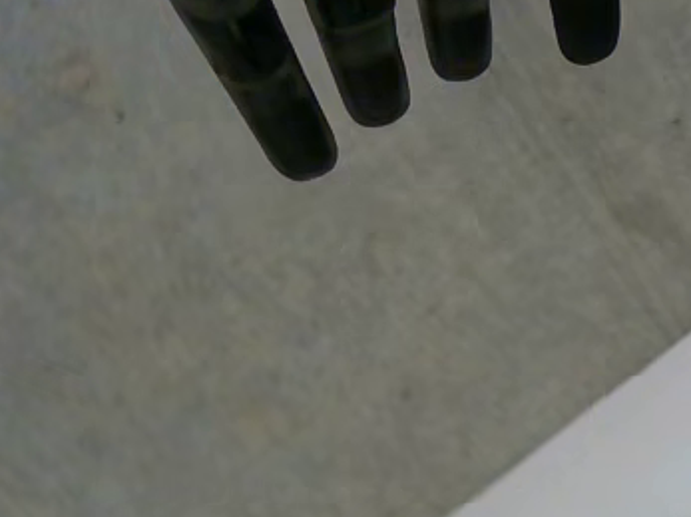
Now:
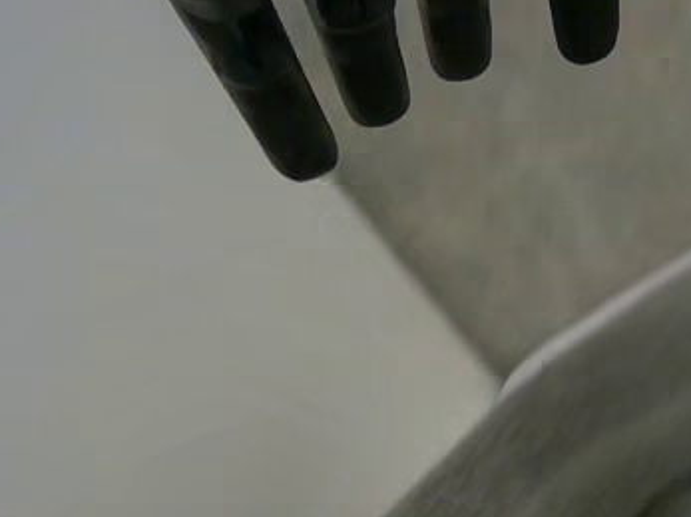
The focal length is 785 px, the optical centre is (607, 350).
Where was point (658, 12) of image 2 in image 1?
[257, 392]
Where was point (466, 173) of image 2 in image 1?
out of view
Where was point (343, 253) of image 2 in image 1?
out of view
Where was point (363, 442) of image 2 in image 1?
out of view
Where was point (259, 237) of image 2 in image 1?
out of view
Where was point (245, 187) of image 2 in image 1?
out of view
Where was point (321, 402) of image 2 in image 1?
out of view
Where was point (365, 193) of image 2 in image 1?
out of view
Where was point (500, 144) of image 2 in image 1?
out of view
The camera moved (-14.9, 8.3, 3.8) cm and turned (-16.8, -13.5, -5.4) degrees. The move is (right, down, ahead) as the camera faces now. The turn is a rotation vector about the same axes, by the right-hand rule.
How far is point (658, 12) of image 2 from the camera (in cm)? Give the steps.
Same point in image 1: (257, 392)
Lens distortion: small
Corrected for the turn = (257, 392) rotated by (16.8, 13.5, 5.4) degrees = (463, 139)
Disparity in x = 463 − 658 = -195 px
Pixels from centre = 463 − 607 = -144 px
Depth = (focal length × move right − pixels from centre × move ahead) ÷ disparity = (785 × (-14.9) − (-144) × 3.8) ÷ (-195) = (-11696.5 − (-547.2)) ÷ (-195) = -11149.3 ÷ (-195) = 57.2 cm
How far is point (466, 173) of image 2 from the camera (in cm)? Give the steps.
Same point in image 1: out of view, so can't triangulate
Depth ≈ 60.9 cm
